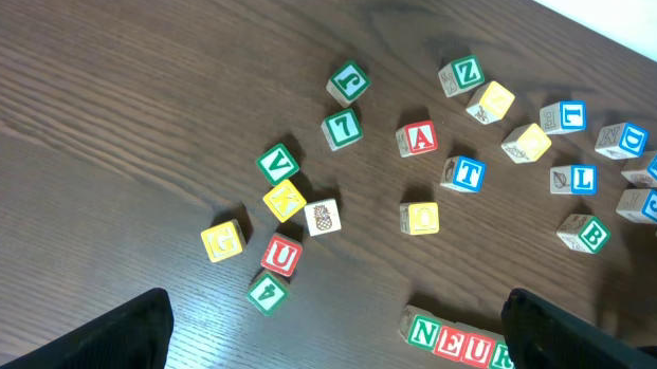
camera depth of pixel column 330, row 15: 36.3 centimeters.
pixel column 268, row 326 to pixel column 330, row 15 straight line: 32.8 centimeters.
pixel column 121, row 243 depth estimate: 33.2 centimeters.
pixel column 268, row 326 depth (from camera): 34.5 centimeters.
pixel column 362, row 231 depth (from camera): 35.9 centimeters.
